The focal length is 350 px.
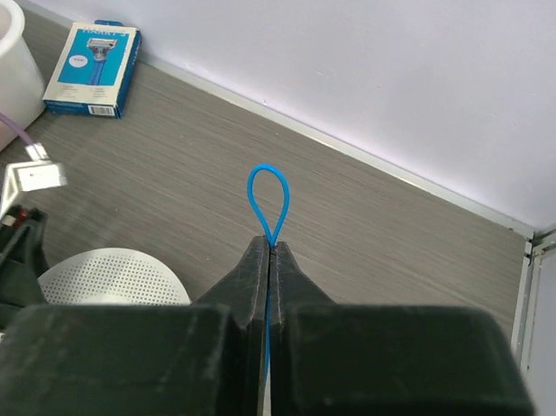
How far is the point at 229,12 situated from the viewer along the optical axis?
20.60 inches

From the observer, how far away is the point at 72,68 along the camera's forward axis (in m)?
0.580

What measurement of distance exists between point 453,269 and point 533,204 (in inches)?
6.88

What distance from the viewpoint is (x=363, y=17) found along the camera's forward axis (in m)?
0.440

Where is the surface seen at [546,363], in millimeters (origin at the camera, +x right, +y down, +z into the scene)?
(356, 206, 467)

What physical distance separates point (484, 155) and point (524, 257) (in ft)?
0.576

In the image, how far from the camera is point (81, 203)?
50.7 centimetres

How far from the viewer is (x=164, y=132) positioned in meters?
0.580

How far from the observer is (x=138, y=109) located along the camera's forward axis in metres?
0.596

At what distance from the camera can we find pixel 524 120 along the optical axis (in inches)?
17.78

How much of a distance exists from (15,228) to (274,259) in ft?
1.058

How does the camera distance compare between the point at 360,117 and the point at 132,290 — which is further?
the point at 360,117

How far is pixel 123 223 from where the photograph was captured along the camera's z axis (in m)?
0.501

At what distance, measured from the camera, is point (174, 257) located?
1.600 feet

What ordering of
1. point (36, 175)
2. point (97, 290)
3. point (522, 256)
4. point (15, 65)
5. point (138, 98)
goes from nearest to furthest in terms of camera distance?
point (36, 175)
point (97, 290)
point (15, 65)
point (522, 256)
point (138, 98)

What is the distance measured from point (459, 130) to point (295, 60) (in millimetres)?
264

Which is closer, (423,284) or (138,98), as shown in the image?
(423,284)

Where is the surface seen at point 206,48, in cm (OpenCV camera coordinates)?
(-12.3, -27.5, 60.2)

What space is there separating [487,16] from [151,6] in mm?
503

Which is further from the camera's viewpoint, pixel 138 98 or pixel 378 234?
pixel 138 98

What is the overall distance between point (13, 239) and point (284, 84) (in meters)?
0.439

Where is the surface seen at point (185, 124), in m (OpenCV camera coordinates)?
(-0.157, -0.140, 0.592)

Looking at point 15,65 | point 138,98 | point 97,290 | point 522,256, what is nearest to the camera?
point 97,290
